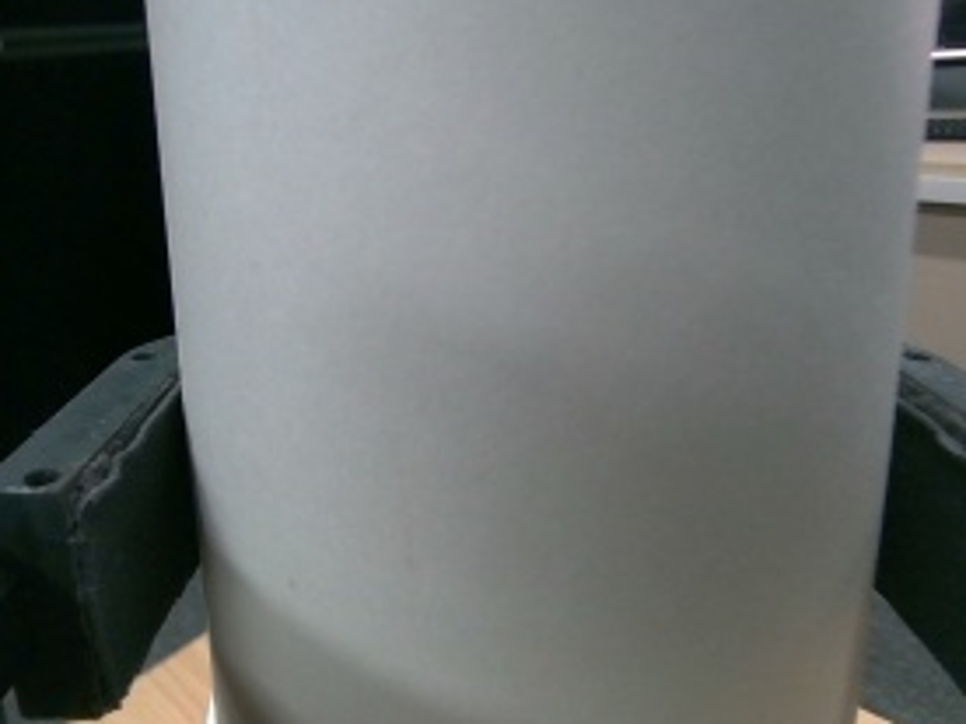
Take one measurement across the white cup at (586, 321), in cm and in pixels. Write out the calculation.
Physical size ≈ 6.6 cm
Edge pixels: (176, 321), (901, 321)
Size in the image = 901 - 176 = 725 px
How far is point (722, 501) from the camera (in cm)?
6.1
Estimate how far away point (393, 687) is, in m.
0.065
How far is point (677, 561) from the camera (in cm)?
6.1
